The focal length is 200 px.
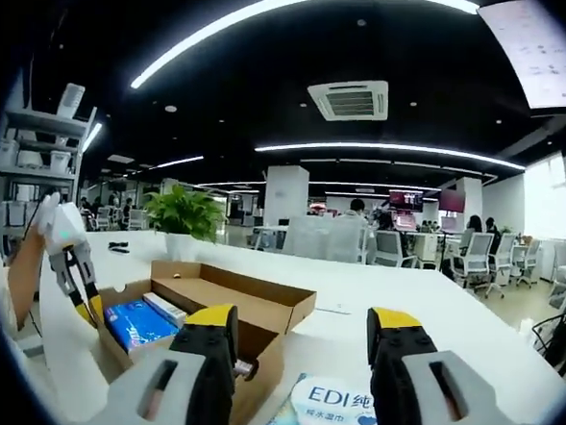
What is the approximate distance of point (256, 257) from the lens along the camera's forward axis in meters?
1.084

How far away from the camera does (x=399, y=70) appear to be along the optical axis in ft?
5.134

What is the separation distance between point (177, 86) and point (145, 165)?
369.8 centimetres

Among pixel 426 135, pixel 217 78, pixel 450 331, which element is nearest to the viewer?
pixel 450 331

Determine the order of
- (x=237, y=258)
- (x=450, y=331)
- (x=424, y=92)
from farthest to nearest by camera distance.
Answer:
(x=424, y=92) > (x=237, y=258) > (x=450, y=331)

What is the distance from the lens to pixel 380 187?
4544 millimetres

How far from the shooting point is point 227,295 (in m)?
0.362

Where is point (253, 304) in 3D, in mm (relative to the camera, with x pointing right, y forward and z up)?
(-56, 341, -167)

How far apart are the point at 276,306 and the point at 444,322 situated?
1.371 feet

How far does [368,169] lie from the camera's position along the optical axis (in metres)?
4.667

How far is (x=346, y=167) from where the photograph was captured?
15.722 feet

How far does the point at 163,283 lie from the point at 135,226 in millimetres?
5456

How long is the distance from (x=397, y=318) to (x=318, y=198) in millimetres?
4787

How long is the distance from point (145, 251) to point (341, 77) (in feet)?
8.280

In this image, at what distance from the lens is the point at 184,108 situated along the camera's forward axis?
2.793 meters

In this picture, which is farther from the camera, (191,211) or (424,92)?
(424,92)

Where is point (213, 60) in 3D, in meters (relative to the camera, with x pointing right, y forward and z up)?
(-0.852, 1.800, 1.805)

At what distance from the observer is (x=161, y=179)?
4.952 metres

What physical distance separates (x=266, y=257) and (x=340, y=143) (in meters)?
3.225

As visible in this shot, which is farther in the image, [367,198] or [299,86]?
[367,198]

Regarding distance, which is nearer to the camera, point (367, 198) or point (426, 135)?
point (426, 135)

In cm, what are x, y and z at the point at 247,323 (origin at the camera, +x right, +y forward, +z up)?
(-4.8, 23.4, -14.4)

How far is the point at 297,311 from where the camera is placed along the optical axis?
0.796 ft
